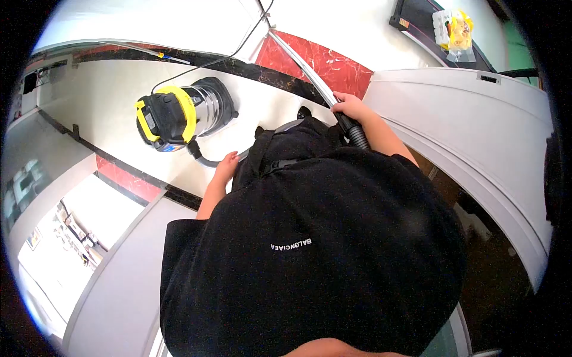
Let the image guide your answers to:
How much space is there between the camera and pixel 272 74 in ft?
3.53

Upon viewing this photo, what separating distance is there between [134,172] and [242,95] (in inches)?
58.81

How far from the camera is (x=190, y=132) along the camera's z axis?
0.80 metres

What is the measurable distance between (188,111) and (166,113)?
0.347 ft

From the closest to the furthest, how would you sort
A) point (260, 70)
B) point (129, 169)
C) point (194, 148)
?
point (194, 148), point (260, 70), point (129, 169)

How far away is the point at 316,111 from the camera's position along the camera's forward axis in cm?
118.9

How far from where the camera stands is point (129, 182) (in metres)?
1.68

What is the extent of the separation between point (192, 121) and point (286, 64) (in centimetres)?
72.0

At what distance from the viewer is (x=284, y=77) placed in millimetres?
1088

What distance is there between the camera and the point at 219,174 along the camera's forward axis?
1.771ft

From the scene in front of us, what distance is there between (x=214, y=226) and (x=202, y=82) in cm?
114.4

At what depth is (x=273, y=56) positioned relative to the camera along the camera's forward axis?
1016 mm

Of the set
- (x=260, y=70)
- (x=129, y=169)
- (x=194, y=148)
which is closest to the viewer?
(x=194, y=148)

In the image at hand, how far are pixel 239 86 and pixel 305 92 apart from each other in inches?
18.27

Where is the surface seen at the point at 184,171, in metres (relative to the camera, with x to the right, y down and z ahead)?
(-0.913, -0.075, 1.580)

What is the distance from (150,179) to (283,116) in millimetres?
1488

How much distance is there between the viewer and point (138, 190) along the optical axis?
5.376 ft

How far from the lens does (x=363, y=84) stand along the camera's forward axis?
106.4 centimetres

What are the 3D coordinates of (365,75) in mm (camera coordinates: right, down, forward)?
(603, -731, 1029)

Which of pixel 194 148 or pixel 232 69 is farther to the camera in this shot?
pixel 232 69

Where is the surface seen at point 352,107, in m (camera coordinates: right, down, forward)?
(0.190, -0.184, 0.421)

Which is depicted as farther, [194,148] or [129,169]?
[129,169]

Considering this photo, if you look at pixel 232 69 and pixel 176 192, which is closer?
pixel 232 69
